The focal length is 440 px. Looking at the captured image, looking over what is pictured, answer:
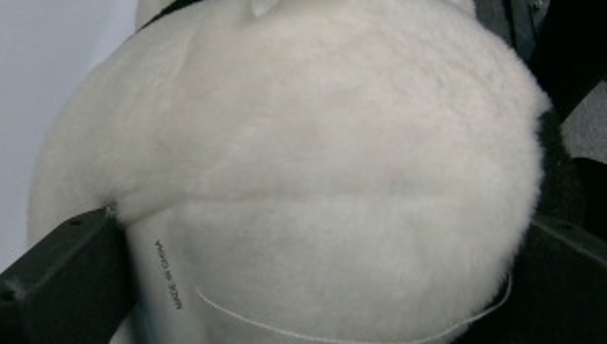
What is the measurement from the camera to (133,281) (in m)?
0.086

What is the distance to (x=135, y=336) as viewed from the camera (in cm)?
8.8

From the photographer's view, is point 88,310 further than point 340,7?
No

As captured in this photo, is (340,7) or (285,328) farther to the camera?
(340,7)

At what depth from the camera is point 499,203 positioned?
8.3 cm

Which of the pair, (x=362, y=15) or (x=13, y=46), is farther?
(x=13, y=46)

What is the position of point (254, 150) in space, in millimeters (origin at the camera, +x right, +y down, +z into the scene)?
(-9, -4, 77)

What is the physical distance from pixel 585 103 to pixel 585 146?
0.140 m

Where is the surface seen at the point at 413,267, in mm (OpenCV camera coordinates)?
(19, 16, 77)

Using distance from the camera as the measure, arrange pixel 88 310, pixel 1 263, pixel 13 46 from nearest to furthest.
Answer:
pixel 88 310 → pixel 1 263 → pixel 13 46

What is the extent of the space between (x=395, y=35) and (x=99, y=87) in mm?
64

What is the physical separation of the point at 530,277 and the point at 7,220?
20.5 centimetres

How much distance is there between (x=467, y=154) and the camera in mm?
81

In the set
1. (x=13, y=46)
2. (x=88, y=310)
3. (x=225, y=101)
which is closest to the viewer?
(x=88, y=310)

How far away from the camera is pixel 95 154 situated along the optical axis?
87mm

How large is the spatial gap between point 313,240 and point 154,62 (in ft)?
0.159

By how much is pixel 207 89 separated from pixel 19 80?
0.184 metres

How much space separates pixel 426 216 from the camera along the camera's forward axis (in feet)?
0.256

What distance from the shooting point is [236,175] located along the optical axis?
0.076 metres

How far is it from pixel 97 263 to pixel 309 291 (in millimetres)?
37

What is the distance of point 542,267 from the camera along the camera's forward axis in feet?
0.262

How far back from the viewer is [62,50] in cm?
23.6

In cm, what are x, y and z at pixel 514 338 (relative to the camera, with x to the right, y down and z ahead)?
(4.2, 3.3, 8.9)
